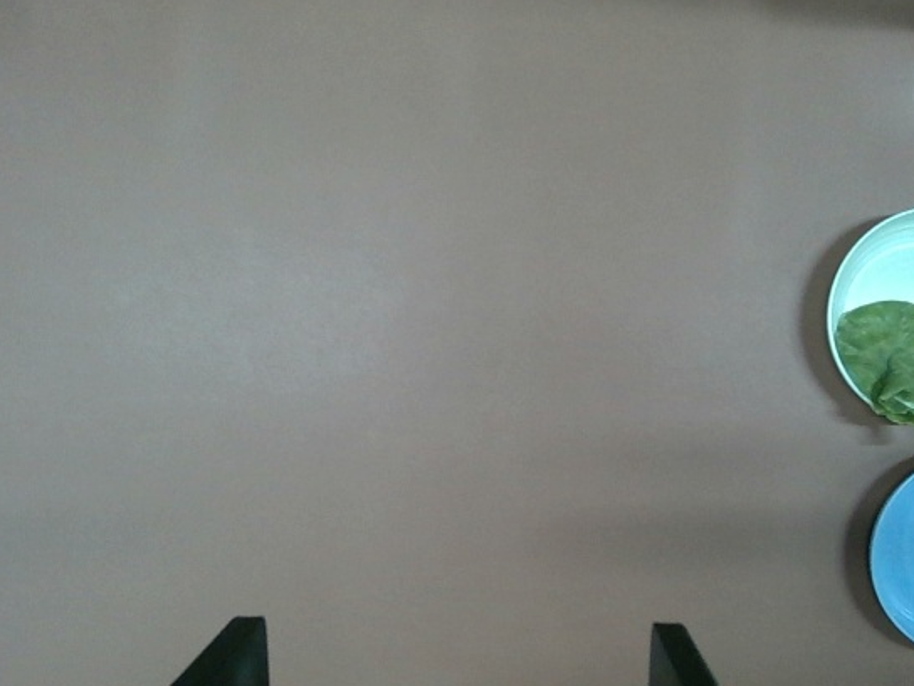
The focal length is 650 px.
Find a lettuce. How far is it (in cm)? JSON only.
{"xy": [894, 353], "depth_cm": 60.7}
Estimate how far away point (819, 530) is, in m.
0.62
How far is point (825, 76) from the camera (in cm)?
60.4
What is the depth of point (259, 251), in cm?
59.8
